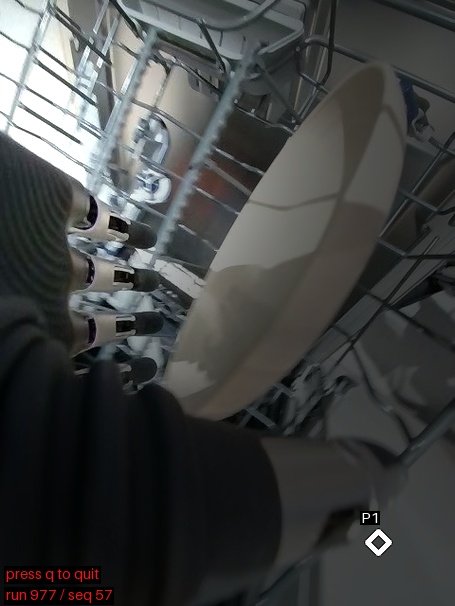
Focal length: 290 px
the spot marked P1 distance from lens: 215 millimetres
